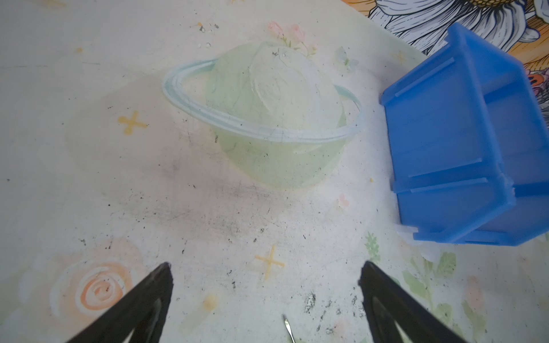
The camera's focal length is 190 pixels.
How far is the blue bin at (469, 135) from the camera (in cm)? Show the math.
Actual size ≈ 25.3 cm
Edge pixels: (452, 25), (482, 243)
Size in pixels = √((482 - 452)² + (243 - 25)²) = 220 px
Depth = focal length × actual size / size in pixels = 190 × 25.3 / 220 = 21.9 cm
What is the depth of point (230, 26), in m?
0.253
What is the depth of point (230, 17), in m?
0.257
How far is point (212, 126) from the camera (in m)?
0.211
